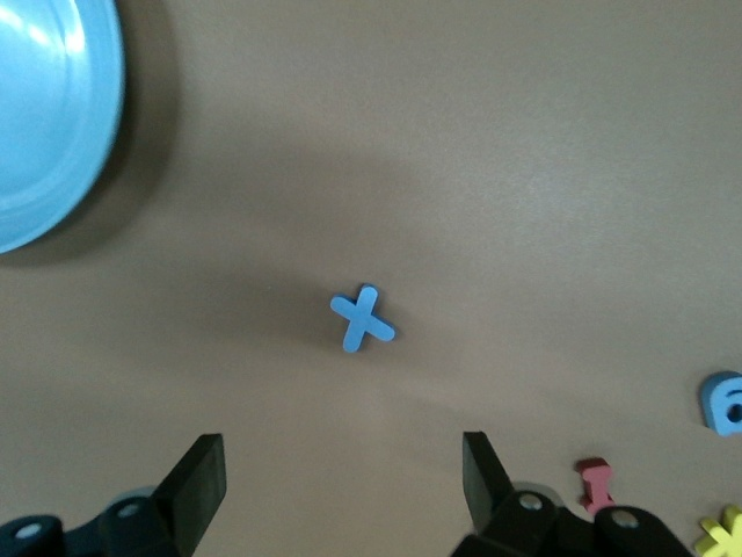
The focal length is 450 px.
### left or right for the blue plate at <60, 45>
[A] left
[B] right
A

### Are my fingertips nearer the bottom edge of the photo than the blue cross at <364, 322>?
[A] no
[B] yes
B

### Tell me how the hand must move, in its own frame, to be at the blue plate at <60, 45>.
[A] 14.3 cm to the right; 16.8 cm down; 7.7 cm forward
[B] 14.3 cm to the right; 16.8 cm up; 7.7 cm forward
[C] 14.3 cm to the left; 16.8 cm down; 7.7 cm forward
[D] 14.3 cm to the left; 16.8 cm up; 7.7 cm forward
D

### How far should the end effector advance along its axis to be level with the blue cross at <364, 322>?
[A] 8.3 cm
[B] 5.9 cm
A

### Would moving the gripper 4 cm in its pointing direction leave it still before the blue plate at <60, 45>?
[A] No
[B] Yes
B

